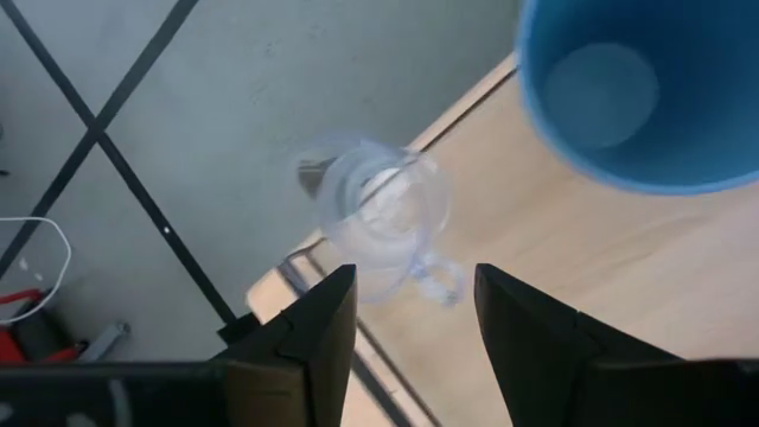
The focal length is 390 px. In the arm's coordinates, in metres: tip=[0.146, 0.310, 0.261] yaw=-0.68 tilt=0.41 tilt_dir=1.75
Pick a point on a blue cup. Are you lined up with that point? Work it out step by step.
Blue cup: pixel (640, 88)
Where the gripper would land: (463, 233)
Error right in the image ≈ 0.085 m
Error up in the image ≈ 0.074 m
Image right, in the arm's axes = (cos(yaw), sin(yaw)) = (cos(-0.68), sin(-0.68)) = (0.778, -0.629)
Image up, in the arm's axes = (-sin(yaw), cos(yaw)) = (0.629, 0.778)
Move = error right * image right + error up * image up = 0.085 * (0.778, -0.629) + 0.074 * (0.629, 0.778) = (0.113, 0.004) m
New position = tip + move = (0.146, 0.310) + (0.113, 0.004) = (0.259, 0.314) m
Distance to move = sqrt(0.113^2 + 0.004^2) = 0.113 m
Lined up (within 0.02 m)? 0.113 >= 0.02, so no
